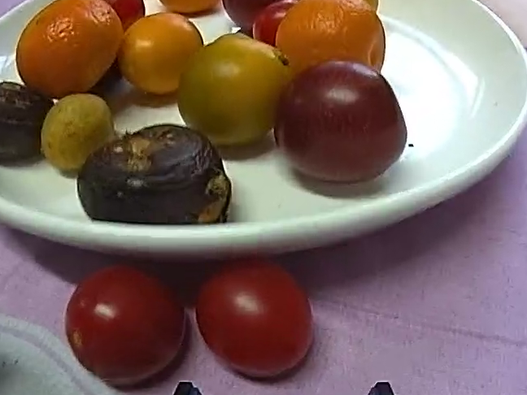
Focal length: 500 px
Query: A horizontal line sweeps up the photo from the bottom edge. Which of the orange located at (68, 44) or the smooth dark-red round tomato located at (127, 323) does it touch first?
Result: The smooth dark-red round tomato
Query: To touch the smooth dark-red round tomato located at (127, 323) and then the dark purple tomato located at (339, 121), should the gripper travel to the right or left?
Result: Right
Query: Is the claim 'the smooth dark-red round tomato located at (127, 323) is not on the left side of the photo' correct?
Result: No
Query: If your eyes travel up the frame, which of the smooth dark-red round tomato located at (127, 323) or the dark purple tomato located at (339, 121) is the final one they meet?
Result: The dark purple tomato
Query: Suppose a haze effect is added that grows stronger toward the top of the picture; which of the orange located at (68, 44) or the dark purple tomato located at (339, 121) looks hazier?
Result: The orange
